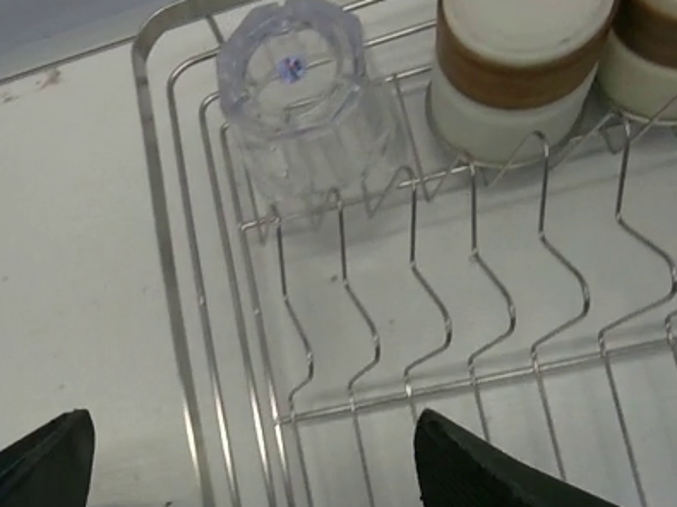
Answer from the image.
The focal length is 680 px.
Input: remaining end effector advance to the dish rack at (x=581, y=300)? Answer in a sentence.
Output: Moving straight along its axis, the tool tip reaches the level of the dish rack after 148 mm.
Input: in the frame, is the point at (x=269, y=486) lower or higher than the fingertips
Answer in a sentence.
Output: In the frame, the point at (x=269, y=486) appears lower than the fingertips.
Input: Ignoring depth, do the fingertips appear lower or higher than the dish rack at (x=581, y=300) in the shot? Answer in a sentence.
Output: The fingertips are lower in the shot.
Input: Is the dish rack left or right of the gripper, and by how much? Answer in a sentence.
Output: Lining my fingers up with the dish rack takes a sideways move of 168 mm right.
